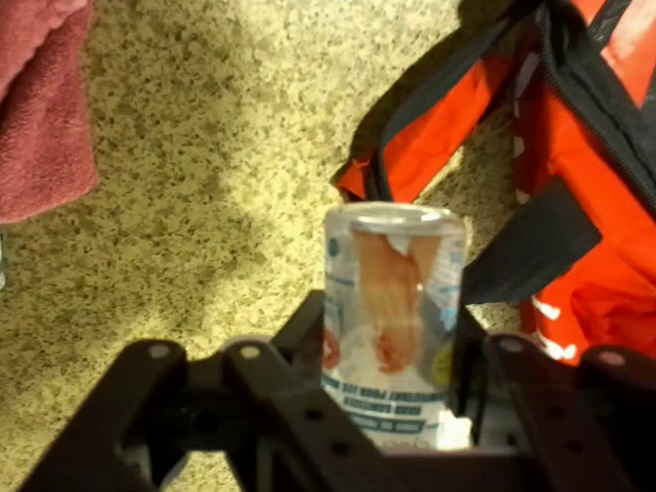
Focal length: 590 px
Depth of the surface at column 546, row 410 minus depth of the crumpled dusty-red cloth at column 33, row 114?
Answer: Approximately -16.8cm
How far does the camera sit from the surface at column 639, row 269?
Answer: Approximately 29.7cm
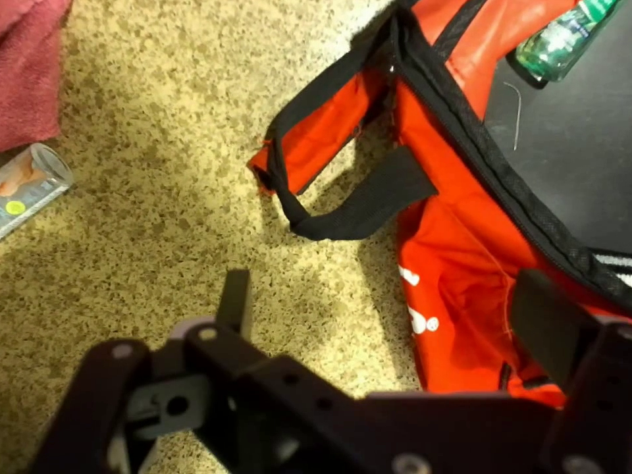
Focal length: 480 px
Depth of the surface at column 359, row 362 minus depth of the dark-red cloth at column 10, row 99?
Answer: Approximately 7.8cm
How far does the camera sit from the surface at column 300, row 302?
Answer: Approximately 36.6cm
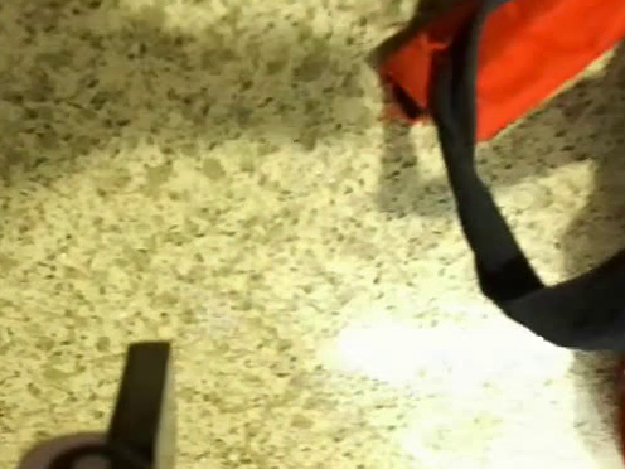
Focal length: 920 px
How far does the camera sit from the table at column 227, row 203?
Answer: Approximately 32.0cm
